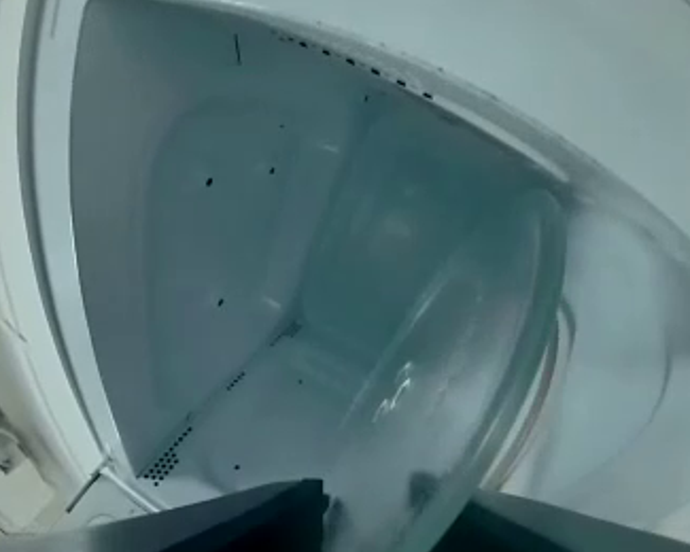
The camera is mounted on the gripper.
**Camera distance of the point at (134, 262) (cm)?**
13.7 centimetres

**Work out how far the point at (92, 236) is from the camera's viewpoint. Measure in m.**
0.105 metres

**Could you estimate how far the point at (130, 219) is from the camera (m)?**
0.124 metres

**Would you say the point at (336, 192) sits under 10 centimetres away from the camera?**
no

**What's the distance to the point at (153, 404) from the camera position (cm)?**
19.4 centimetres

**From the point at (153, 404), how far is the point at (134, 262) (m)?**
0.115 metres

